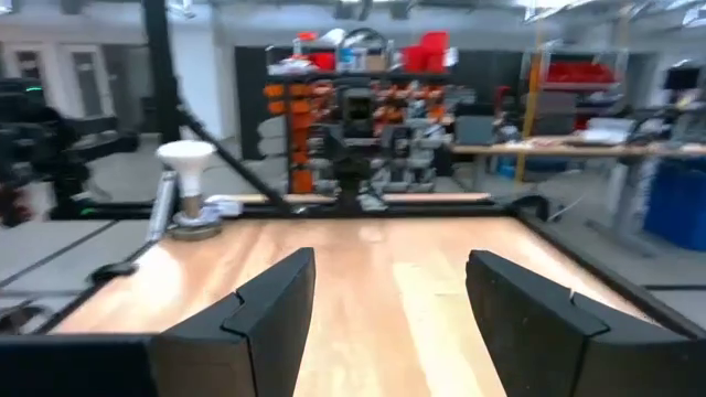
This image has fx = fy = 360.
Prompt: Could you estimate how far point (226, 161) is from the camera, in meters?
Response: Around 0.727 m

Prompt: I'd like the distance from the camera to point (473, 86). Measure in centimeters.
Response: Around 497.2 cm

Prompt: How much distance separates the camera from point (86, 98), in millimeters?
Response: Around 4762 mm

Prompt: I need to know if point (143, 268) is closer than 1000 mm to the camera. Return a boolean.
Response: True

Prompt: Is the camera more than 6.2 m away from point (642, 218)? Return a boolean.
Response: False

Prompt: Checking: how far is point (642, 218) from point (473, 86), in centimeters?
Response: Around 276.4 cm

